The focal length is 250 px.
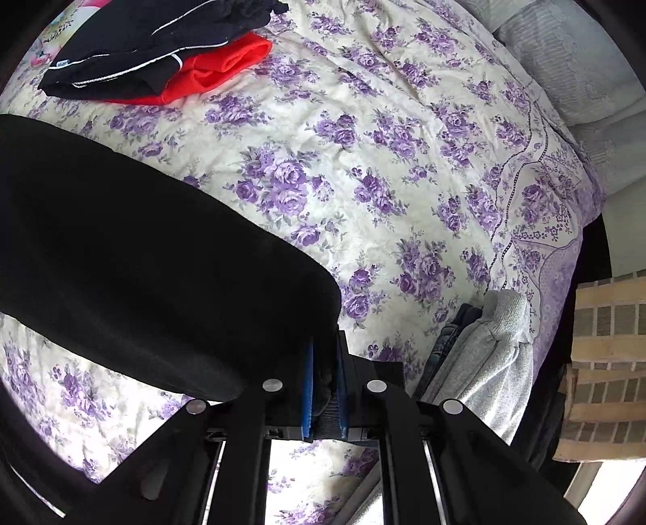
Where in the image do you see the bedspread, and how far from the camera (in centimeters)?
(403, 162), 24.4 centimeters

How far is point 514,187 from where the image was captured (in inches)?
11.69

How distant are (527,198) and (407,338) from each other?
32.4 centimetres

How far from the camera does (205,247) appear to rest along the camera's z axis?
0.14 meters

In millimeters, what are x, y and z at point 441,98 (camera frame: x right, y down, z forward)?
(158, -239, 247)

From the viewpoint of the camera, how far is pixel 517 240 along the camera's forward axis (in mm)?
309

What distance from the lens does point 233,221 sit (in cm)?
15.7

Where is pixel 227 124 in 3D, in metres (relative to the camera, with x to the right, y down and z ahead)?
(-0.086, -0.132, 0.178)

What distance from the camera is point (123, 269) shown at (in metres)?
0.12

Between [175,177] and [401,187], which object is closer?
[175,177]

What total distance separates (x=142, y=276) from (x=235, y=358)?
8.0 cm

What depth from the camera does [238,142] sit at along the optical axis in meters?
0.18

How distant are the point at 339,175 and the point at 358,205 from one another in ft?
0.10

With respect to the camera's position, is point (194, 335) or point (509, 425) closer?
point (194, 335)

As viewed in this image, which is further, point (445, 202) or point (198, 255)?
point (445, 202)

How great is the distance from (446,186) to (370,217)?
0.13 metres

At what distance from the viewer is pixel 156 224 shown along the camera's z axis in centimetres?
13.6

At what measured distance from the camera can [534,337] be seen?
0.975ft
